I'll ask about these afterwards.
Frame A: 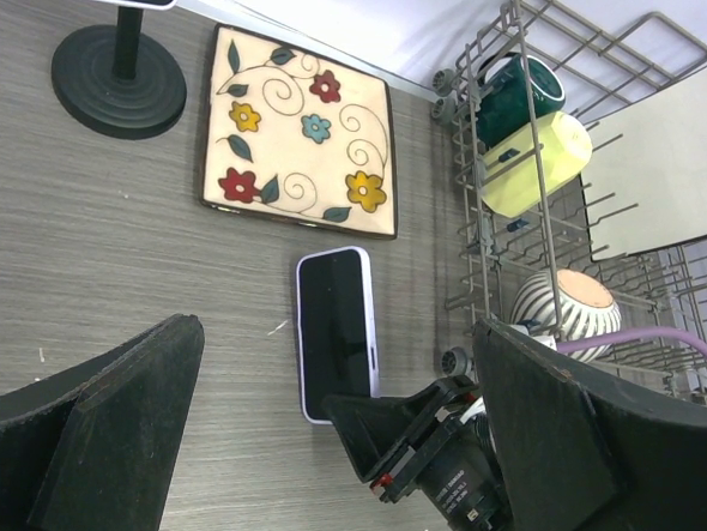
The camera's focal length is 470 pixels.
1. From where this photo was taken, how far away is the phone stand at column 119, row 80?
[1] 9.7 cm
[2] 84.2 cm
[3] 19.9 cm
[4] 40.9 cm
[4] 40.9 cm
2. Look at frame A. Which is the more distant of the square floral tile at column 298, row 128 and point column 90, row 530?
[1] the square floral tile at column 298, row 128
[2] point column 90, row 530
[1] the square floral tile at column 298, row 128
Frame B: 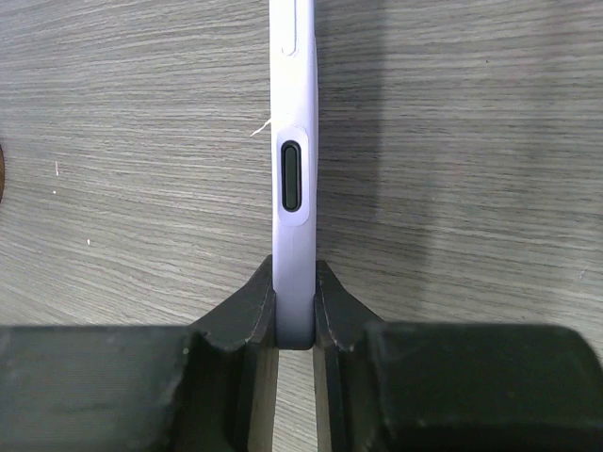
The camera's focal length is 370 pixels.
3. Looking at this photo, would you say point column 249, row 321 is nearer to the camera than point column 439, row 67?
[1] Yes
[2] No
[1] Yes
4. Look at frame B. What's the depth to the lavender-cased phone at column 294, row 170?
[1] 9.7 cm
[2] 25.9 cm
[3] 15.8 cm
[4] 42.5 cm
[1] 9.7 cm
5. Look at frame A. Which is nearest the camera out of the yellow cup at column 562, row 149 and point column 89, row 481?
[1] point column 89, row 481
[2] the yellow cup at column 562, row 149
[1] point column 89, row 481
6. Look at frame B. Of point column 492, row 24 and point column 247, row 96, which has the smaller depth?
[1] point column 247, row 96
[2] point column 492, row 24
[2] point column 492, row 24
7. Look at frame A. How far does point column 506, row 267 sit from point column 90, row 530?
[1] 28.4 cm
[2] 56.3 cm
[2] 56.3 cm
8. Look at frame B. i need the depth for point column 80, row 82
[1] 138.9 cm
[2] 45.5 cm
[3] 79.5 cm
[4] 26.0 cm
[4] 26.0 cm
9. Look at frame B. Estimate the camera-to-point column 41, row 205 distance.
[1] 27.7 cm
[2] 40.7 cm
[1] 27.7 cm
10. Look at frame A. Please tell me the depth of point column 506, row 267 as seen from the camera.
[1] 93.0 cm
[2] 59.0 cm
[2] 59.0 cm
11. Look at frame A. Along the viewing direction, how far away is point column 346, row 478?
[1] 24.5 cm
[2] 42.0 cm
[2] 42.0 cm
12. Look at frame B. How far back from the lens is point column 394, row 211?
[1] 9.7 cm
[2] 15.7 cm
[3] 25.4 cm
[2] 15.7 cm
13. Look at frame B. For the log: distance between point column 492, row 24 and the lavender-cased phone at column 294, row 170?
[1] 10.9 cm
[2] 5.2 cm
[1] 10.9 cm
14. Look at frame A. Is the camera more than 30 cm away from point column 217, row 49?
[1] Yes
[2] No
[1] Yes
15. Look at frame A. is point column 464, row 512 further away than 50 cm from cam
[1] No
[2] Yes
[1] No
